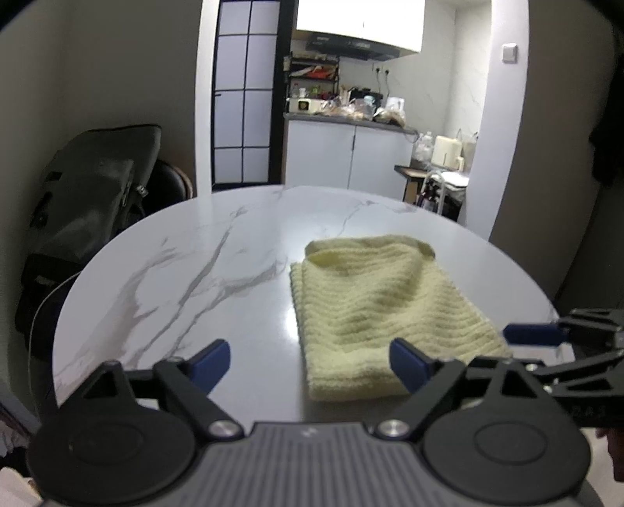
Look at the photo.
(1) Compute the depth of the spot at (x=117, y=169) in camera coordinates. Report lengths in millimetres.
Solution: 550
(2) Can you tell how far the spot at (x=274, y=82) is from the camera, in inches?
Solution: 79.2
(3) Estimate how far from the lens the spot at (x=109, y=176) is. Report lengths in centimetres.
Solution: 53.5
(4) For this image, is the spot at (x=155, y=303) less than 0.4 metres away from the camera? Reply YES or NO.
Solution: YES.
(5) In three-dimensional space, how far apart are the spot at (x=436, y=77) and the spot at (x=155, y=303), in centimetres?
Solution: 293.7
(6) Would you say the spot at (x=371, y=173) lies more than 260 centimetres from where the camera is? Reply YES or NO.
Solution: NO.
